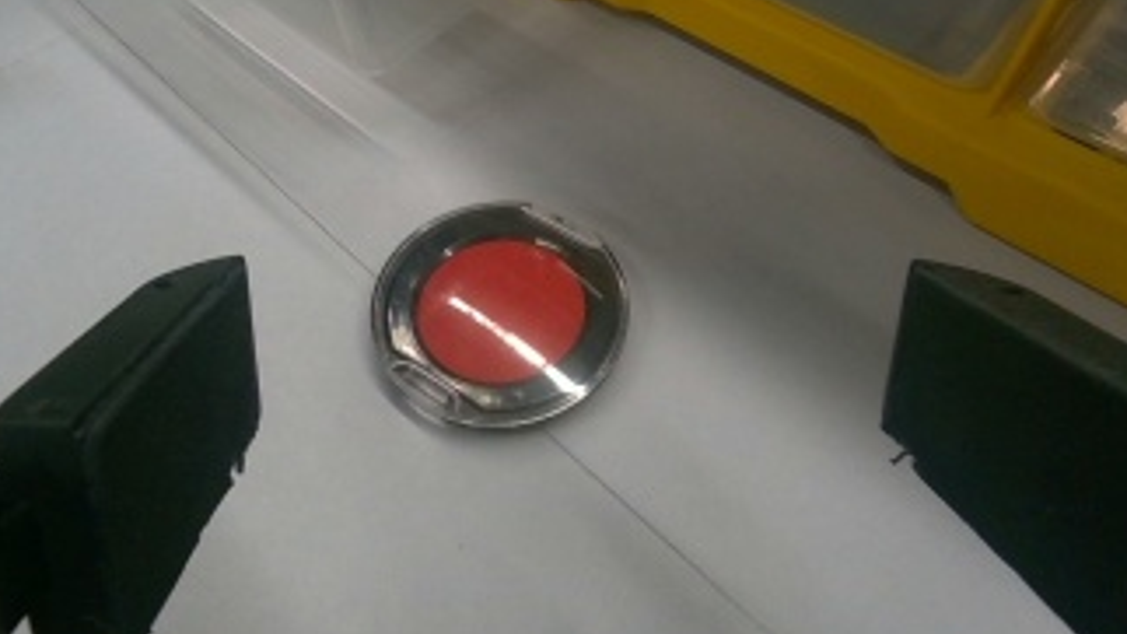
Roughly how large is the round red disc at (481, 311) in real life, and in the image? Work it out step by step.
Physical size ≈ 4.0 cm
Endpoints: (418, 311), (586, 311)
Size in the image = 586 − 418 = 168 px
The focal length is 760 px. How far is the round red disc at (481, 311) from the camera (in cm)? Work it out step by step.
Distance from the camera = focal length × physical size / size in the image = 760 × 4.0 / 168 = 18.1 cm
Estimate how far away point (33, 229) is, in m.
0.221
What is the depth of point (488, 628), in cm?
15.1
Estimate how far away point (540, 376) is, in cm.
17.2
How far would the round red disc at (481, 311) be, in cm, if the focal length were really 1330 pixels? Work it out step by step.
Distance from the camera = focal length × physical size / size in the image = 1330 × 4.0 / 168 = 31.7 cm
